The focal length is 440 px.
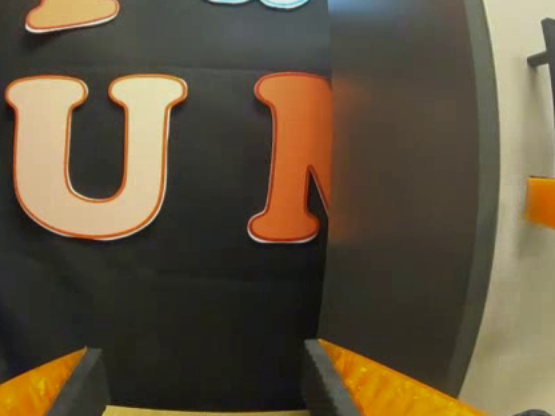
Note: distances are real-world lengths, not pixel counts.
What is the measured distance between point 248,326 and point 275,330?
0.05m

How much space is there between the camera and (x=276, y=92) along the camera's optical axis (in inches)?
26.37

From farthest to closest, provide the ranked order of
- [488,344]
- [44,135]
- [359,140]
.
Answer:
[44,135]
[359,140]
[488,344]

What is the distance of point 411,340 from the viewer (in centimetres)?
32.8

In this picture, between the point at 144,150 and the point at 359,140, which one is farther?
the point at 144,150

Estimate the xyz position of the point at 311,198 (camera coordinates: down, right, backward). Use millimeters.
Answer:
(-18, 56, -694)

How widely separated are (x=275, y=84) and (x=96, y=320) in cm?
55.4

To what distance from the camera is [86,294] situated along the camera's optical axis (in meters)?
0.67

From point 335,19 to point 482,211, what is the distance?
1.327 feet

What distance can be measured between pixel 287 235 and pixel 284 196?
0.07 meters

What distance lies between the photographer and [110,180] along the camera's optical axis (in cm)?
65.9

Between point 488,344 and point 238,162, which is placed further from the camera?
point 238,162

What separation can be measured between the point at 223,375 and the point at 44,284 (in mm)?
369

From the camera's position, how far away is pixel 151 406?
28.23 inches

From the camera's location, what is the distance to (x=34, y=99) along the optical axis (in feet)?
2.04

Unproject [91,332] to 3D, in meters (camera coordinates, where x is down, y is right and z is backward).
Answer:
(0.263, -0.319, -0.682)

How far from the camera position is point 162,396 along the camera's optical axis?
0.72 metres

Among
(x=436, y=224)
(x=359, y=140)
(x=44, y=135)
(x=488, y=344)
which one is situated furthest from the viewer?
(x=44, y=135)

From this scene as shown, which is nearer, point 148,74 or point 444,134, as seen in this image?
point 444,134

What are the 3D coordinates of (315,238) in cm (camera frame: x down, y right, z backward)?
(5.7, 6.4, -70.3)

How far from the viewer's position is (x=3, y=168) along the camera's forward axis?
0.64m

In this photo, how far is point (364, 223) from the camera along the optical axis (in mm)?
455

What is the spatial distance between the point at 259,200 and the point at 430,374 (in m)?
0.45
